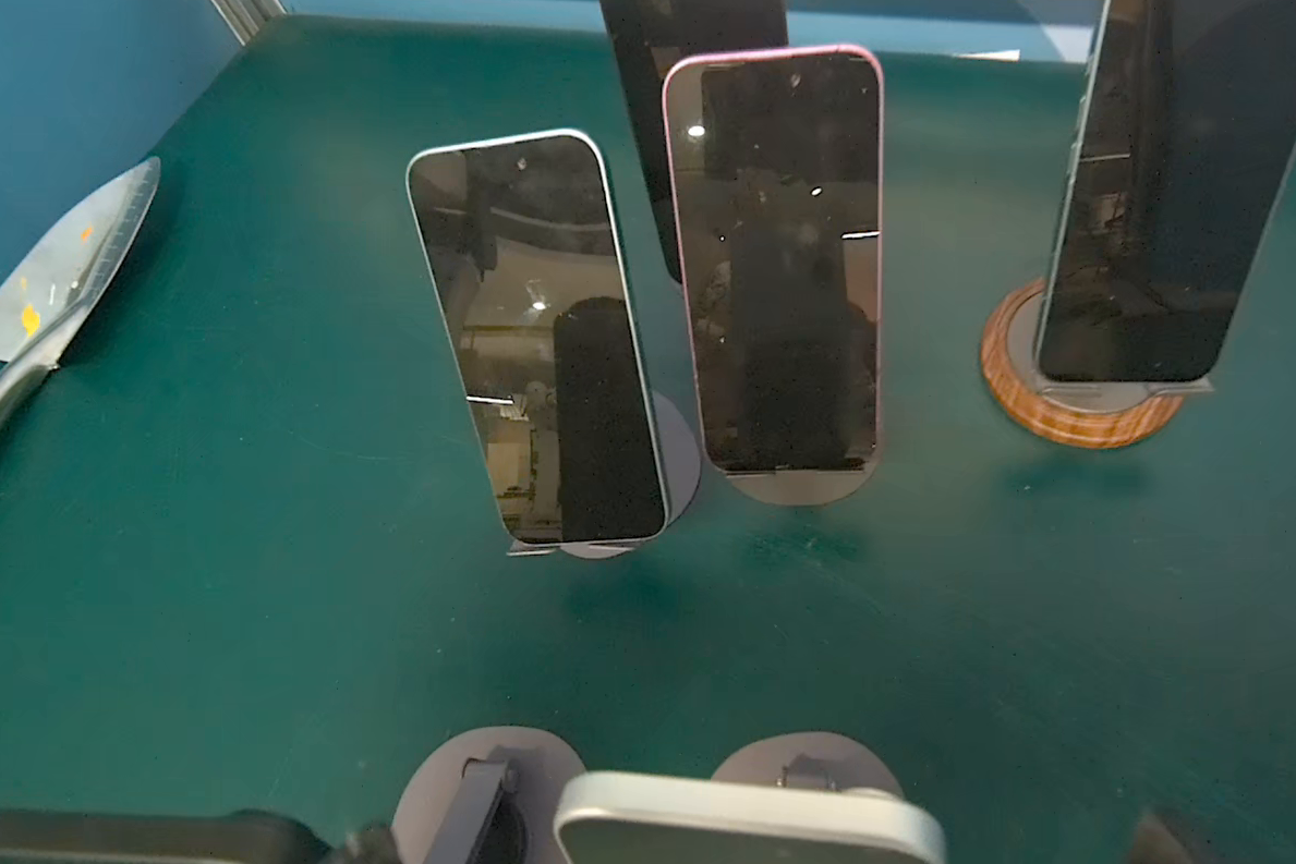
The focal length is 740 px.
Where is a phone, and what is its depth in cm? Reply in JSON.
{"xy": [1221, 12], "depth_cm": 22.6}
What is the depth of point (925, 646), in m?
0.300
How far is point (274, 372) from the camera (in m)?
0.419
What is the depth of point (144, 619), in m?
0.350
